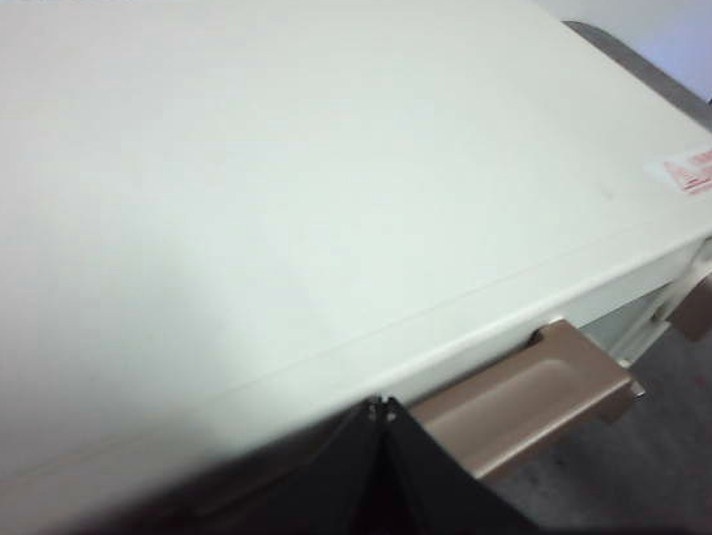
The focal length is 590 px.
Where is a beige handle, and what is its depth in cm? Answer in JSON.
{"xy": [515, 405], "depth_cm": 15.2}
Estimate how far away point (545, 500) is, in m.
0.36
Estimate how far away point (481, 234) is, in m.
0.18
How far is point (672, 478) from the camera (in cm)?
39.1
